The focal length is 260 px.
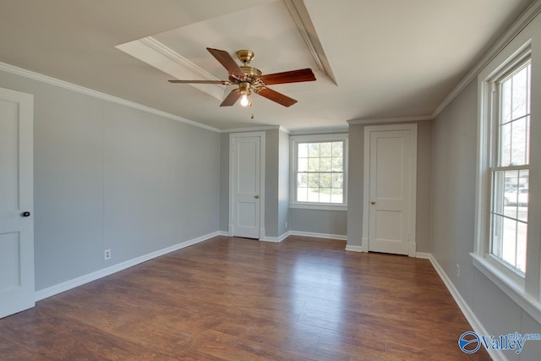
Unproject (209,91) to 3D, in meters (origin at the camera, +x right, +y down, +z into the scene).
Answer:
(-0.75, -1.09, 3.15)

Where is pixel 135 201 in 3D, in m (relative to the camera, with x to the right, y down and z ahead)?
(-1.95, 0.31, 3.70)

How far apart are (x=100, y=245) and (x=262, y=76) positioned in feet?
9.52

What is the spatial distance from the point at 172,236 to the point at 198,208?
2.51ft

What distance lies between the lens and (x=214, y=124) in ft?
16.4

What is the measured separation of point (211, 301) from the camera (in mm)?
2689

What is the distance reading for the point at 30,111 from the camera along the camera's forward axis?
249 cm

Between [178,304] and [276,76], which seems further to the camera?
[178,304]

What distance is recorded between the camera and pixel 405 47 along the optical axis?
1983 mm

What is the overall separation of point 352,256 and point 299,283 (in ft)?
4.84

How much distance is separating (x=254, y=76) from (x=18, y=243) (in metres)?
2.71

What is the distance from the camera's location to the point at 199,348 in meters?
1.95

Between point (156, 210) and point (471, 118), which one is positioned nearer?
point (471, 118)

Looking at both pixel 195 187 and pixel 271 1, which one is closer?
pixel 271 1

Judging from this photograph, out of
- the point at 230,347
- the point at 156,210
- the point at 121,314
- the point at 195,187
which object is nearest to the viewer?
the point at 230,347

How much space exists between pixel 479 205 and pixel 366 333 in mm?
1464

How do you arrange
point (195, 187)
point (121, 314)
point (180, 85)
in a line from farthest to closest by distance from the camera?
1. point (195, 187)
2. point (180, 85)
3. point (121, 314)

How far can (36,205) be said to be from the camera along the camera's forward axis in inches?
103

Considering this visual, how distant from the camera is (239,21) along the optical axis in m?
1.90

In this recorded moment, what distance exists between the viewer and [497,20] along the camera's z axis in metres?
1.64

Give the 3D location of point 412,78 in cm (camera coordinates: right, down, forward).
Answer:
(145, -104, 260)

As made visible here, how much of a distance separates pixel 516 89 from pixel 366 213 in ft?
9.58

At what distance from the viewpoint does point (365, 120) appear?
4.39 metres
